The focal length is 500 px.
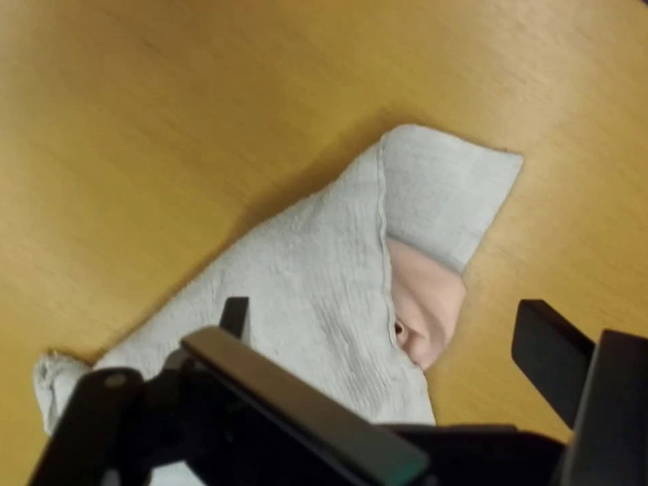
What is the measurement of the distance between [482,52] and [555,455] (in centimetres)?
31.4

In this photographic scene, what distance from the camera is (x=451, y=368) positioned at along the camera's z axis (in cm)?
42.4

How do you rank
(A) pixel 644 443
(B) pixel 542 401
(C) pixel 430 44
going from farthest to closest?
(B) pixel 542 401 → (C) pixel 430 44 → (A) pixel 644 443

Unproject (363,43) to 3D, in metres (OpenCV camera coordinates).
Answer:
(0.027, -0.140, 0.350)

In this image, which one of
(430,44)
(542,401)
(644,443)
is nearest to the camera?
(644,443)

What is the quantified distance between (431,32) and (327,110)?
8.7cm

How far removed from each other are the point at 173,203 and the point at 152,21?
0.14 m

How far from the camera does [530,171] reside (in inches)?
14.54

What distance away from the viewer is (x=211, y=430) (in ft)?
0.36

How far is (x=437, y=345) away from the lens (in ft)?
1.28

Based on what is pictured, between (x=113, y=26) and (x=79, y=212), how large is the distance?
0.498 feet

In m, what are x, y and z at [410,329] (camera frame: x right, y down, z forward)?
(0.065, 0.065, 0.380)

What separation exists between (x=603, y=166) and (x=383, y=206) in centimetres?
15.8

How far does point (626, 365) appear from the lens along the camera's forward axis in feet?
0.38

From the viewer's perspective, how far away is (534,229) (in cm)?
38.2

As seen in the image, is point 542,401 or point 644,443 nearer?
point 644,443

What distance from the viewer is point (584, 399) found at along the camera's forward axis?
10.0 centimetres

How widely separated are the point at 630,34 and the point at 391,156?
0.555ft

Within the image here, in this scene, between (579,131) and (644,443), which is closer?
(644,443)

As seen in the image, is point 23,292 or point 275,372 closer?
point 275,372

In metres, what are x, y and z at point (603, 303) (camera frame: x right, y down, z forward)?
(0.213, 0.046, 0.395)

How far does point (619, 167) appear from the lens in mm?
364

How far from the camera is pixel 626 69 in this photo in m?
0.34
